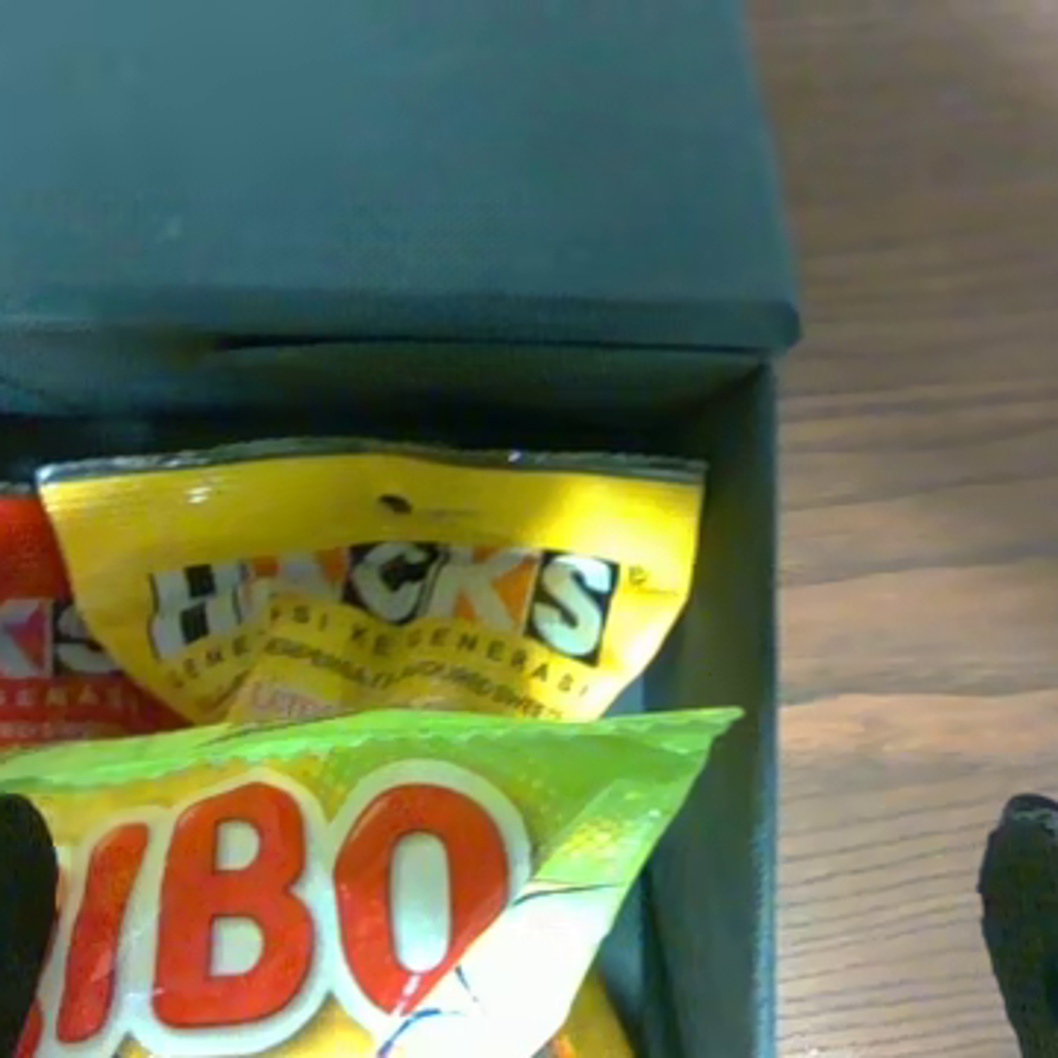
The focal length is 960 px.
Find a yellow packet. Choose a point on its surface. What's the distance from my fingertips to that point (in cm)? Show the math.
Where the fingertips would meet: pixel (512, 875), depth ≈ 9.5 cm
Yellow packet: pixel (318, 577), depth ≈ 16.9 cm
Forward = object depth - fingertip depth = 16.9 - 9.5 = 7.4 cm
Right of the fingertips ≈ -3.4 cm
Down from the fingertips ≈ -2.6 cm
Straight-line distance = sqrt(forward^2 + right^2 + down^2) = sqrt(7.4^2 + (-3.4)^2 + (-2.6)^2) = 8.5 cm
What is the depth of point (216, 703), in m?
0.165
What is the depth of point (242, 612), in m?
0.167
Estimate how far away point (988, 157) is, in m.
0.216
